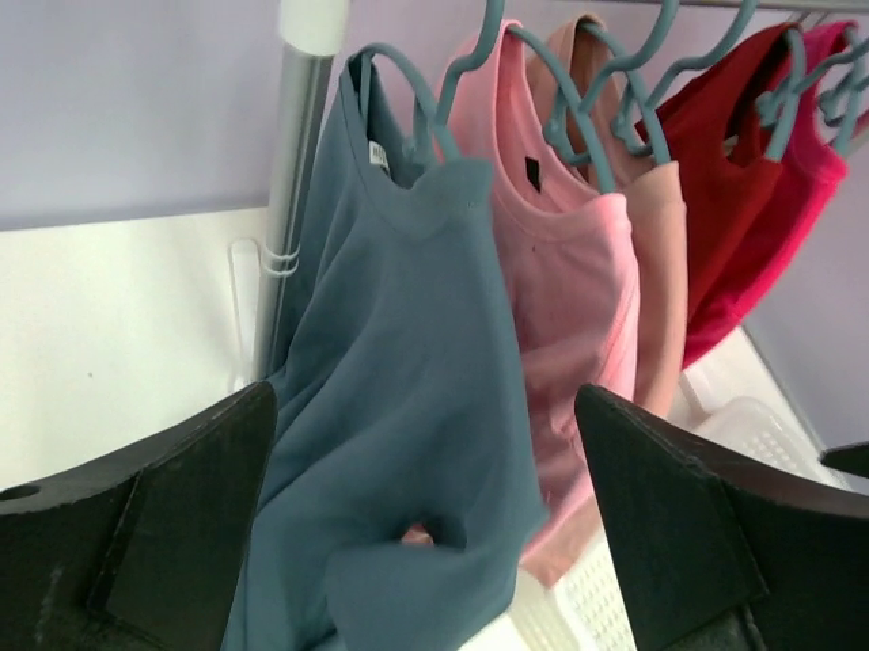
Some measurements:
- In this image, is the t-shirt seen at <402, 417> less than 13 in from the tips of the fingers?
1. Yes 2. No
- 1
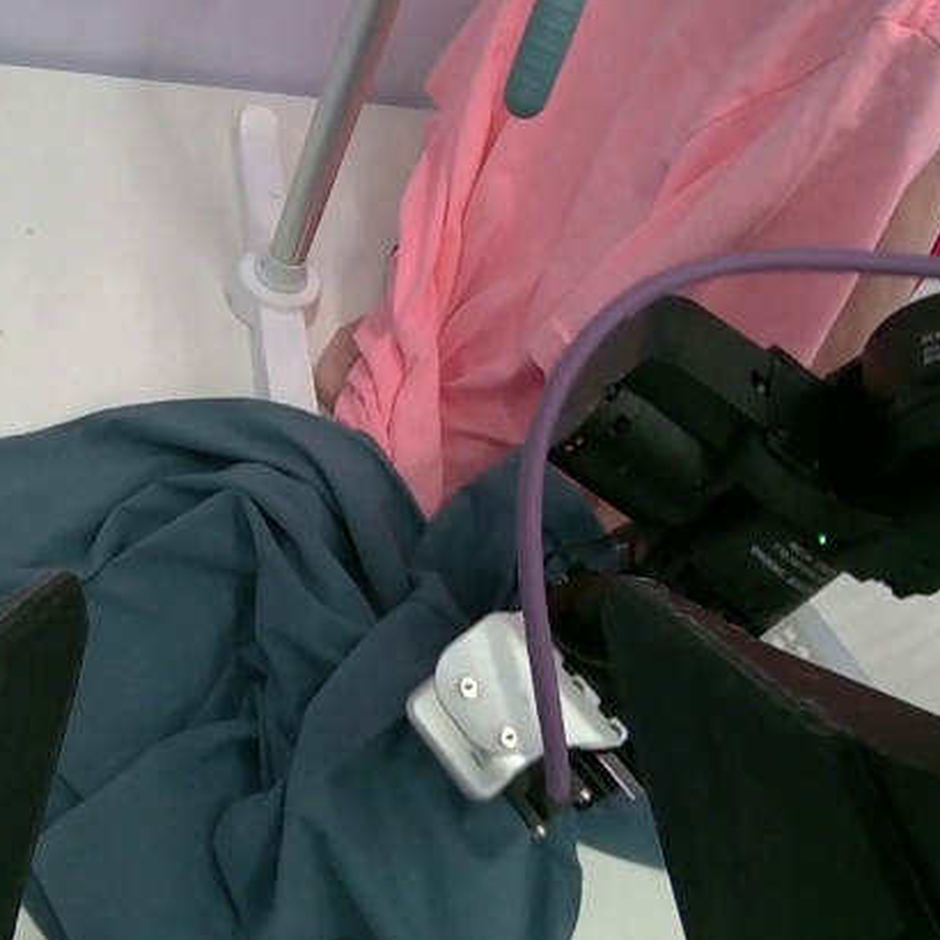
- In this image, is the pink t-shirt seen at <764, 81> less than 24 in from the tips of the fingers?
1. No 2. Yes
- 2
